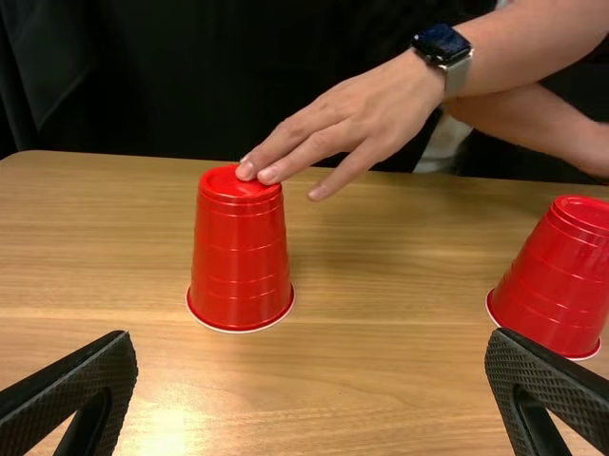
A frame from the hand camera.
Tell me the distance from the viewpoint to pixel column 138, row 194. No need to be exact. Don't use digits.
Forty-nine centimetres
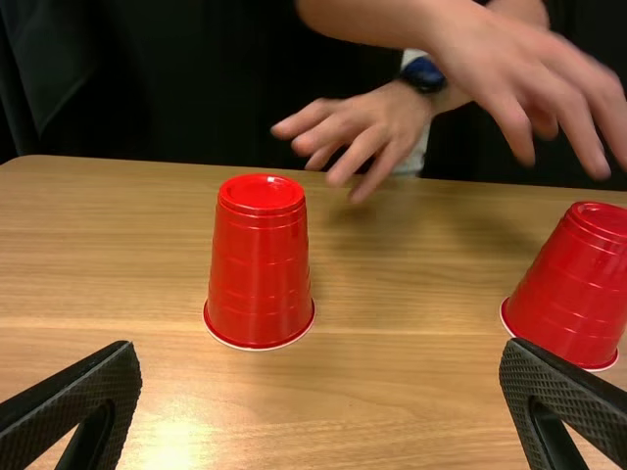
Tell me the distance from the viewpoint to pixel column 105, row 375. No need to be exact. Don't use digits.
Seven centimetres
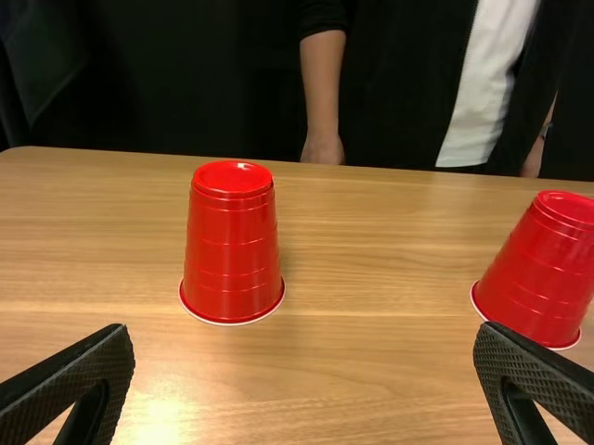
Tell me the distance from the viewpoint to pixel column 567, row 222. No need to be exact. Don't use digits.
Twenty-eight centimetres
